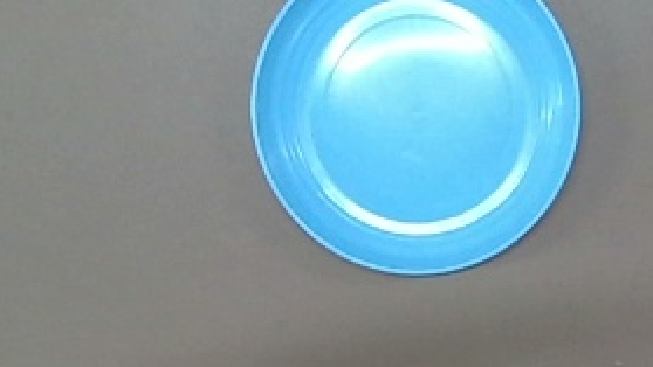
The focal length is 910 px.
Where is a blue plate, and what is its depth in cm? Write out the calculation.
Pixel: (417, 89)
Opposite edges: (251, 108), (579, 108)
Apparent size = 579 − 251 = 328 px
Real size ≈ 19.7 cm
Distance from the camera = focal length × real size / apparent size = 910 × 19.7 / 328 = 54.7 cm
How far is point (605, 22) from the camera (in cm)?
55.5
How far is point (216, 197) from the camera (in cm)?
57.7
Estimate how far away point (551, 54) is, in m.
0.541
